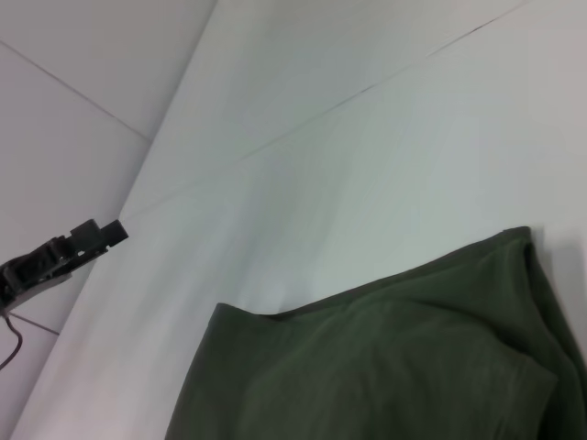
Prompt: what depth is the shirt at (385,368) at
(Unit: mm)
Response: I'd say 267 millimetres.

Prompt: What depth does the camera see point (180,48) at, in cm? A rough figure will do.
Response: That's 114 centimetres.

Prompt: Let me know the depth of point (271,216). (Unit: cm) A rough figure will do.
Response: Around 54 centimetres.

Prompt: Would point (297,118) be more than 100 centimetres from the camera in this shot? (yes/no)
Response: no

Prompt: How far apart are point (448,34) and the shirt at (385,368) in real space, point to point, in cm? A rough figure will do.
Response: It comes to 31 centimetres.

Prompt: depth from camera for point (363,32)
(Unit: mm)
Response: I'd say 589 millimetres.

